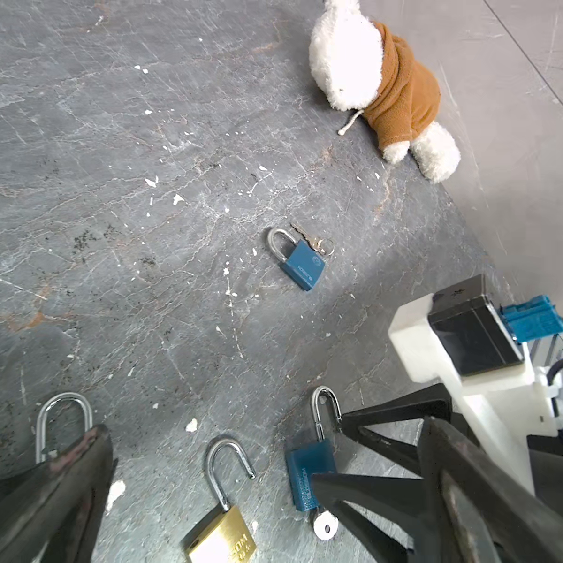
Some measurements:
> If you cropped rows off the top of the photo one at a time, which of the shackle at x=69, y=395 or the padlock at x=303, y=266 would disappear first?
the padlock
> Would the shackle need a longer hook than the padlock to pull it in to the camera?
no
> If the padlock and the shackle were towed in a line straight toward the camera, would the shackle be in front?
yes
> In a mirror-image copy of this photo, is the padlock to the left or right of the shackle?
left
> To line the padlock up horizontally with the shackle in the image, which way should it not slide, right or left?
right
